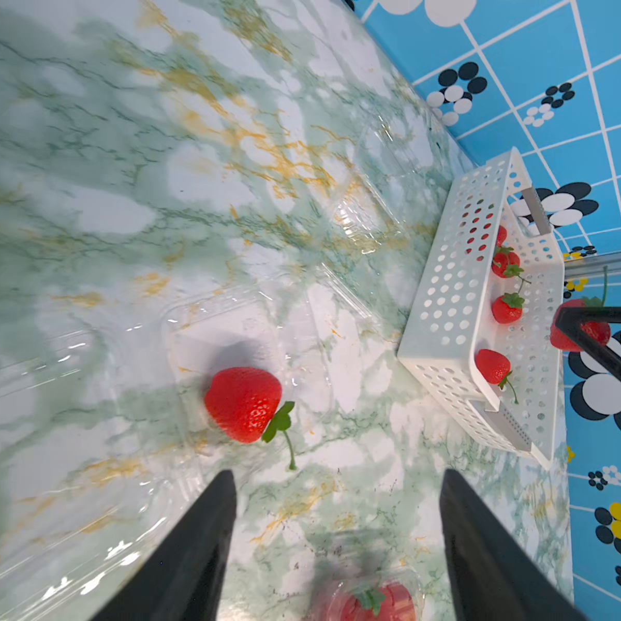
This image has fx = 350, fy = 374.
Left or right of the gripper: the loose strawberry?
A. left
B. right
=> A. left
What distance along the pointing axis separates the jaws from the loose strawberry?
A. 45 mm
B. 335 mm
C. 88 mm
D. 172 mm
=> C. 88 mm
